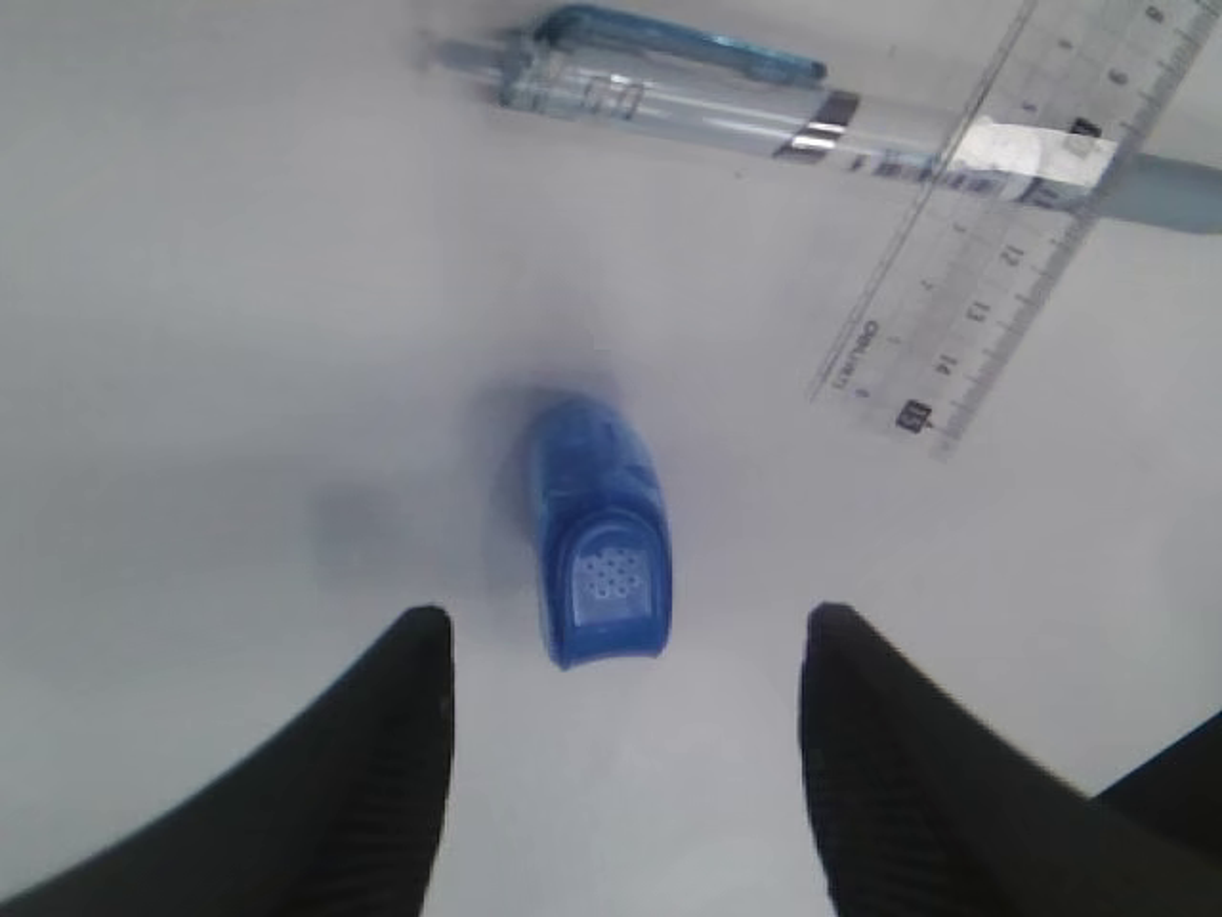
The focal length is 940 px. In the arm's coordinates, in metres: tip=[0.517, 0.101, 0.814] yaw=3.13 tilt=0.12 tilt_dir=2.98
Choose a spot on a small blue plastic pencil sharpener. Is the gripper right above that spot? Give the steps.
Small blue plastic pencil sharpener: at (596, 554)
Where the gripper would land: (616, 609)
Error right in the image ≈ -0.003 m
Error up in the image ≈ 0.009 m
Image right, in the arm's axes = (cos(yaw), sin(yaw)) = (cos(3.13), sin(3.13)) = (-1.000, 0.012)
Image up, in the arm's axes = (-sin(yaw), cos(yaw)) = (-0.012, -1.000)
Move = error right · image right + error up · image up = -0.003 · (-1.000, 0.012) + 0.009 · (-0.012, -1.000) = (0.003, -0.009) m
Goal = tip + move = (0.517, 0.101) + (0.003, -0.009) = (0.520, 0.092) m
Distance to move = √(0.003² + (-0.009)²) = 0.009 m
Lined up (within 0.02 m)? 0.009 < 0.02, so yes
